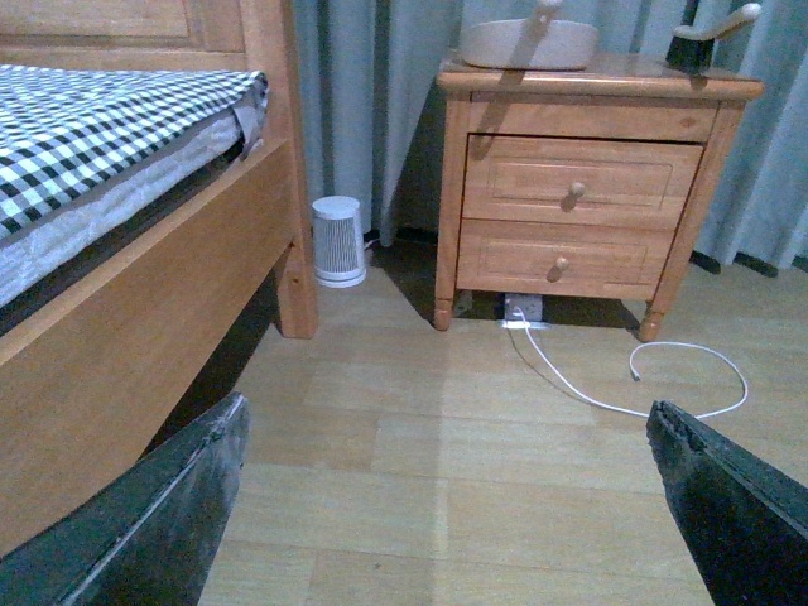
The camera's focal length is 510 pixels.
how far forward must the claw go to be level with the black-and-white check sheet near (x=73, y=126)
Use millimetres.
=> 338 mm
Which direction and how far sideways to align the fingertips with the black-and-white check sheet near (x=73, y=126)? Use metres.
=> left by 0.270 m
